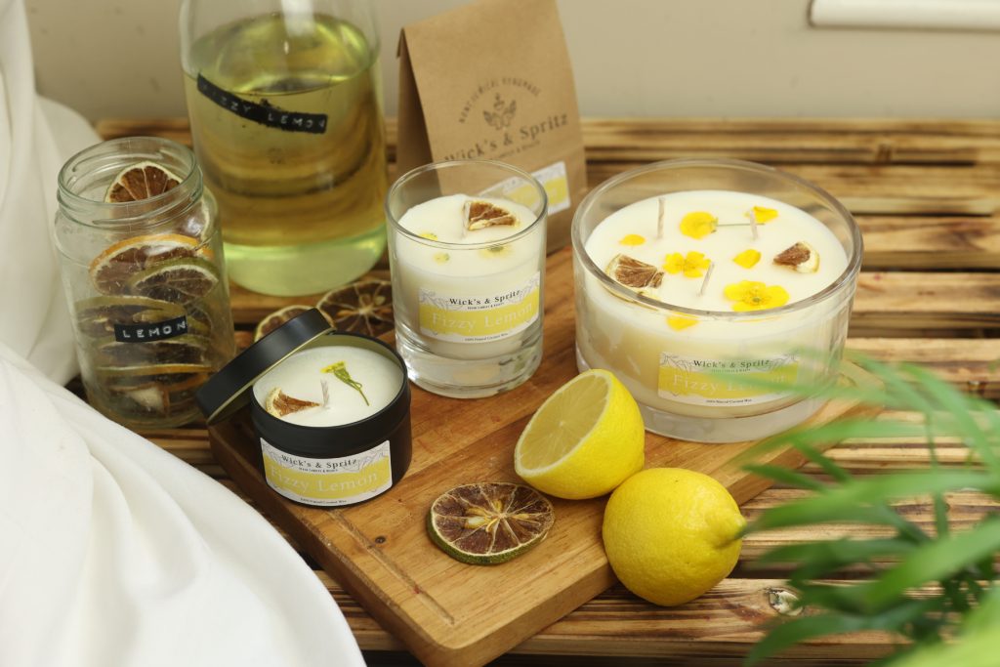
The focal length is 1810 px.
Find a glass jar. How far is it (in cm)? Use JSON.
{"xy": [143, 281], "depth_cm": 89.6}
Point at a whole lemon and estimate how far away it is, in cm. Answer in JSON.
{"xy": [671, 534], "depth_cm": 82.1}
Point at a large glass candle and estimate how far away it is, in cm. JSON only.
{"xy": [713, 294], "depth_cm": 90.0}
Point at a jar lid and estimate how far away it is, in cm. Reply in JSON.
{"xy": [257, 365], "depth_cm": 87.3}
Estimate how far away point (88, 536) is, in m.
0.826
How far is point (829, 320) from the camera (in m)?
0.887
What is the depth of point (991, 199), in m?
1.107
